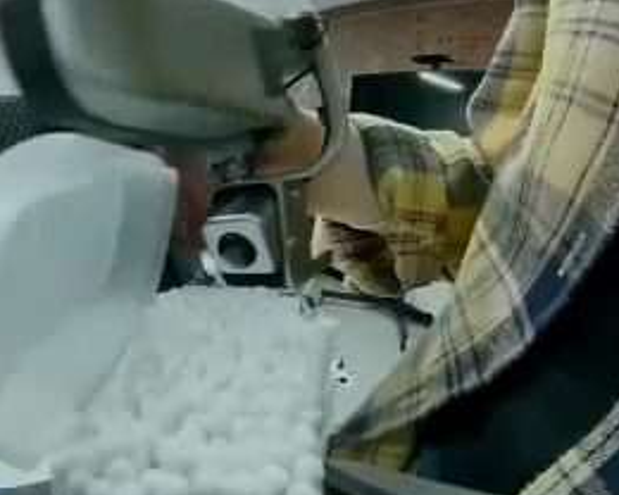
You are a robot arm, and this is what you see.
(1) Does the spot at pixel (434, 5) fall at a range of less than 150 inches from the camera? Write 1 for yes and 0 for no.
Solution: 1
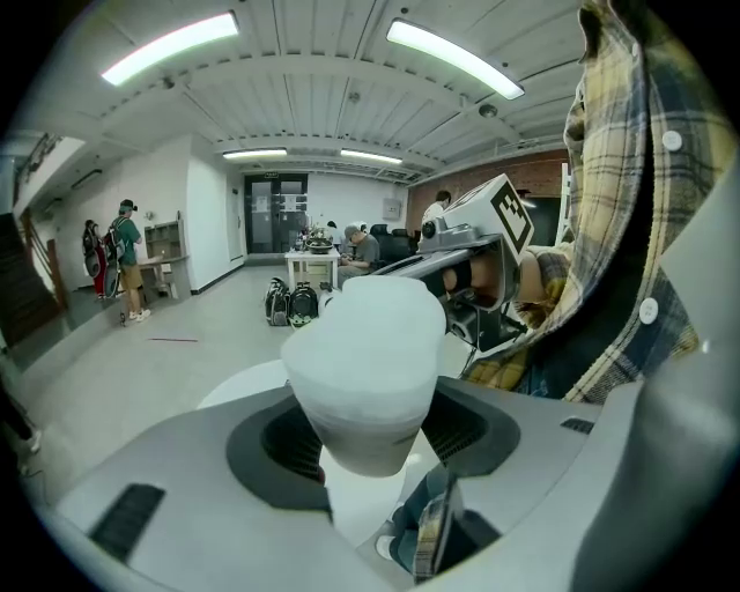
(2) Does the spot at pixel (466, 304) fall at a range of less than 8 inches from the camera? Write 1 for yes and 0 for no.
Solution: 1
